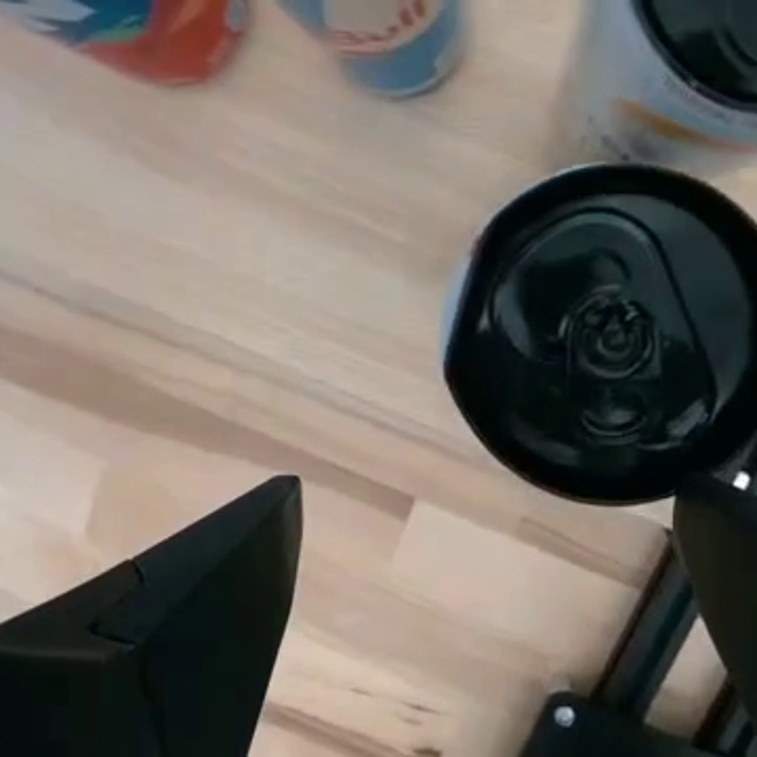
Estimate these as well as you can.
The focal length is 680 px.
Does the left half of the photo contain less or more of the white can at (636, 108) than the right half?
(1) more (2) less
2
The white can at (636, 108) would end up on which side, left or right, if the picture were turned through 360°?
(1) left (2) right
2
